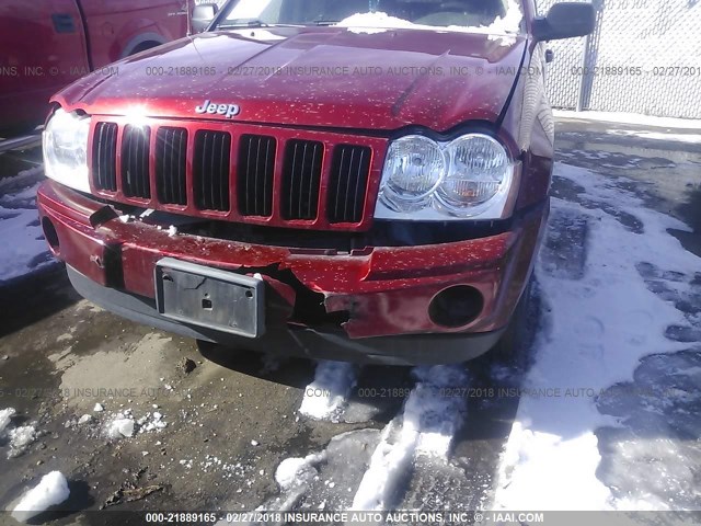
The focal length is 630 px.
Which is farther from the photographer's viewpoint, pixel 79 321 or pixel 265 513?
pixel 79 321

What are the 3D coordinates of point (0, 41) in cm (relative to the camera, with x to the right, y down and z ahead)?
(-254, -161, 456)

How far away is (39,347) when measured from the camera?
3.02 metres

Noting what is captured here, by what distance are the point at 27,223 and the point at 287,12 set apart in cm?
240

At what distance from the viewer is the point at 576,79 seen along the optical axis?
9.05 meters

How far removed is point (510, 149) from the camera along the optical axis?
2059 mm

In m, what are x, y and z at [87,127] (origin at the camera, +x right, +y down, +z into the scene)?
(-1.02, -0.52, 2.43)

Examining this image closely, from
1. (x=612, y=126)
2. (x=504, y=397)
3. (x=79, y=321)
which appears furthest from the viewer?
(x=612, y=126)

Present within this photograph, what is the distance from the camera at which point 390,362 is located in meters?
2.21

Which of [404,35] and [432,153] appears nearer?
[432,153]

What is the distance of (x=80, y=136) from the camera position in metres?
2.46

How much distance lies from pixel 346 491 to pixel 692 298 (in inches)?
91.6

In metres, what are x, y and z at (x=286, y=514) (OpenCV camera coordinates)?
(-0.21, 0.82, 2.06)

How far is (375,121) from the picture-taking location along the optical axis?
6.67 ft

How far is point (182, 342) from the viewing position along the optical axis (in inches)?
121

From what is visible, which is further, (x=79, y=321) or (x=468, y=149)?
(x=79, y=321)

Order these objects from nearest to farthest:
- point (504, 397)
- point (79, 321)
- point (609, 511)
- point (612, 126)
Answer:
point (609, 511) → point (504, 397) → point (79, 321) → point (612, 126)

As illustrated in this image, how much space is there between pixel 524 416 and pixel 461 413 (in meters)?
0.24

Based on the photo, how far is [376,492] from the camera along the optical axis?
2.11 metres

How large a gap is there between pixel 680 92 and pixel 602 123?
1.32 metres

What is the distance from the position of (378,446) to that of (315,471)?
261 millimetres

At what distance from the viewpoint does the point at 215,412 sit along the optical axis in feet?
8.39

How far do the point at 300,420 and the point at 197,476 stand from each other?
46cm
